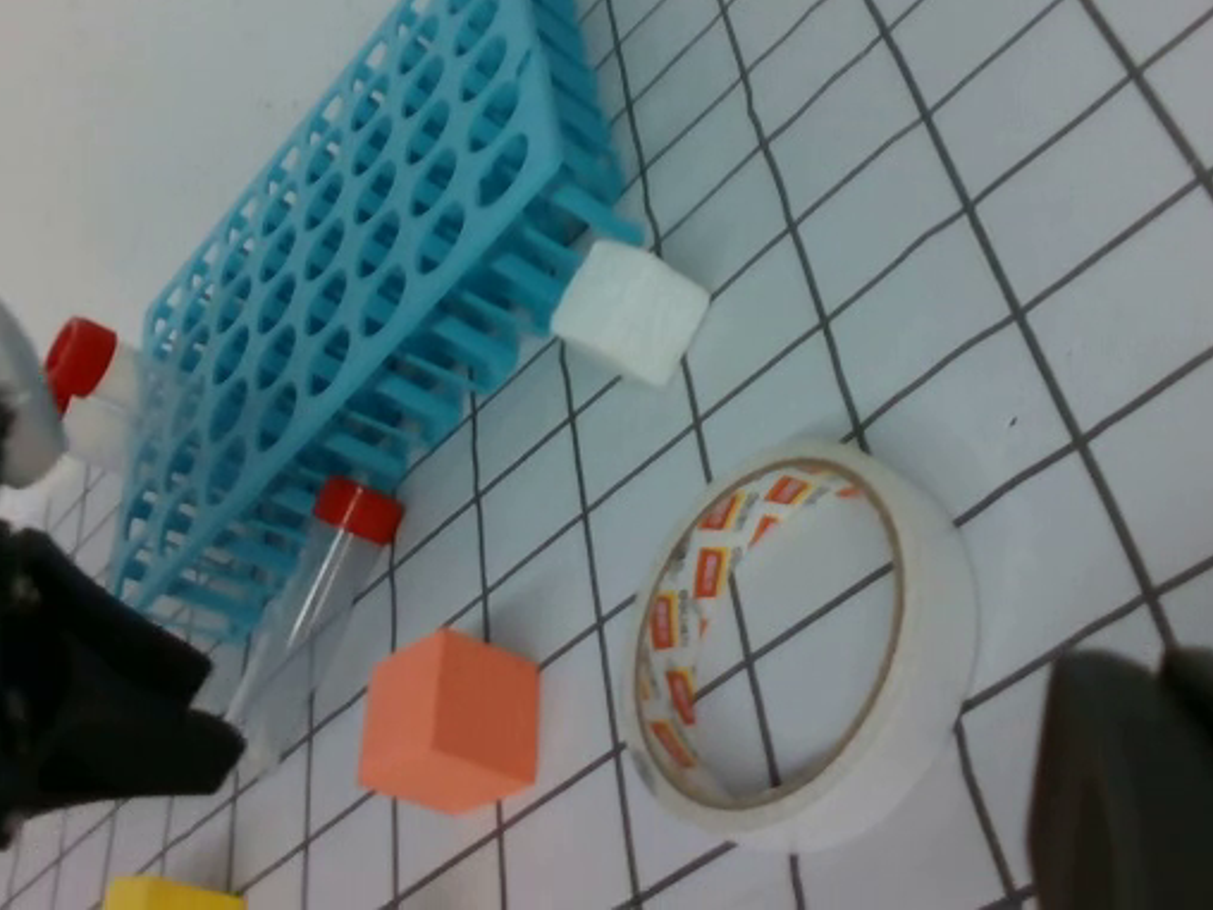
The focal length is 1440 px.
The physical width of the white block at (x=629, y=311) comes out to 3.6 centimeters.
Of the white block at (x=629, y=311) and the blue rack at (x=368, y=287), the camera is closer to the white block.
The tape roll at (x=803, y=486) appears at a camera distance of 31.9 centimeters.
